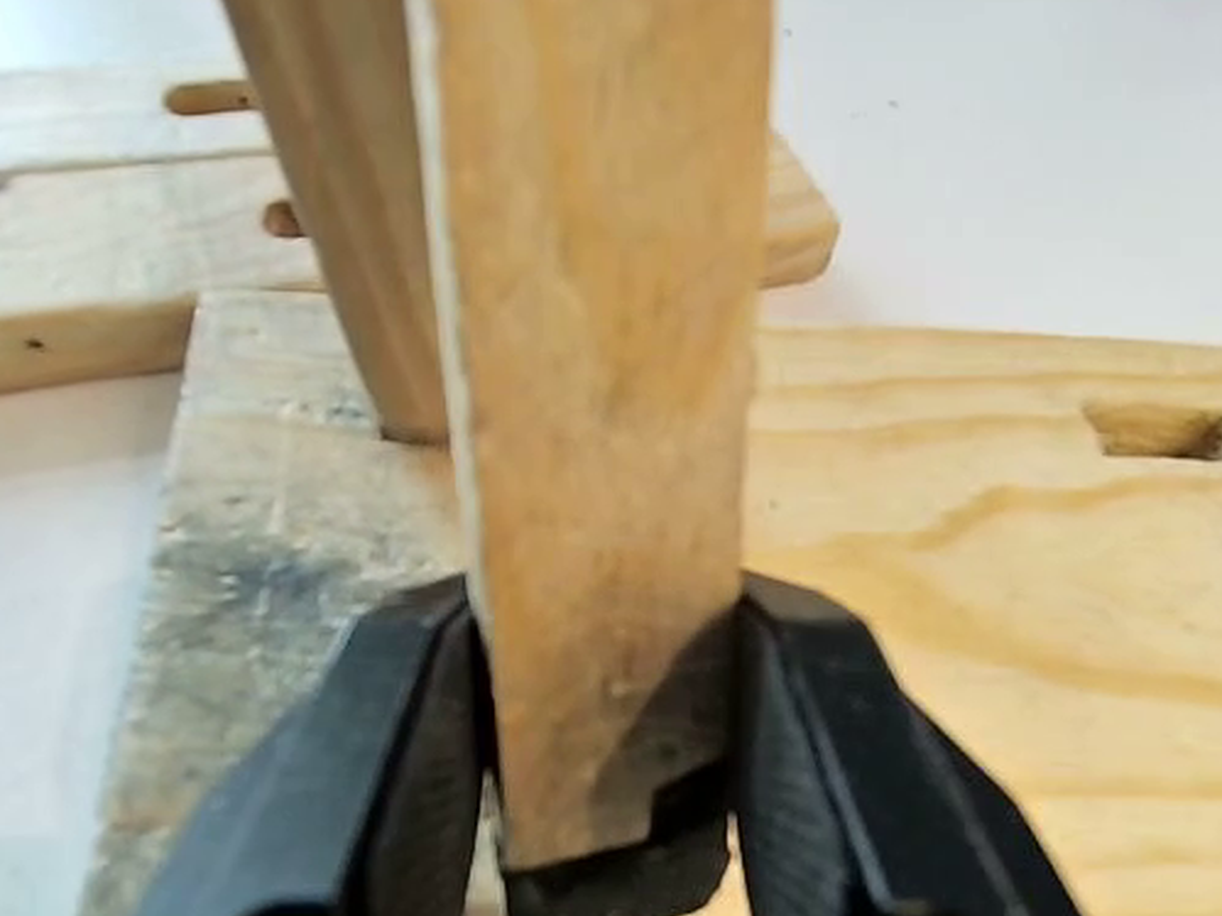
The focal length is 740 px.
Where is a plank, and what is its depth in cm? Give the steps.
Pixel: (598, 231)
Opposite edges: (449, 406), (745, 406)
Size in pixels = 745 - 449 = 296 px
Physical size: about 2.9 cm
Depth = focal length * physical size / size in pixels = 740 * 2.9 / 296 = 7.2 cm
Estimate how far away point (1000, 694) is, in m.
0.12
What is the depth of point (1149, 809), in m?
0.11
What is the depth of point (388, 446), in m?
0.12
